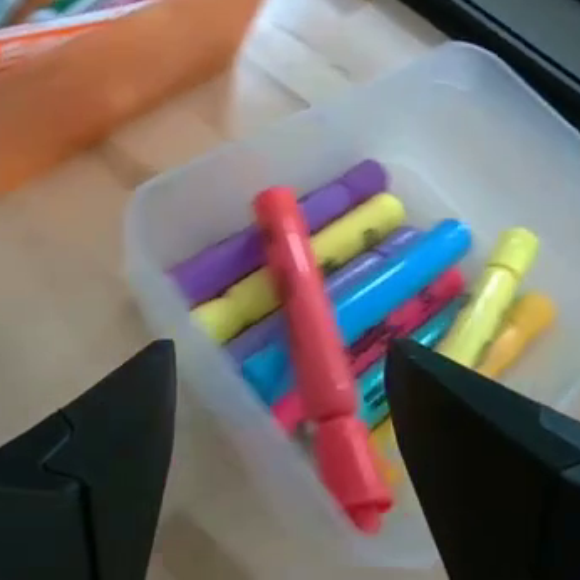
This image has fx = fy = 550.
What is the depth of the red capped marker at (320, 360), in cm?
17.4
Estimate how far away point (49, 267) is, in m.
0.214
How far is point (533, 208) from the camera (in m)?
0.251
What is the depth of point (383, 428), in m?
0.198
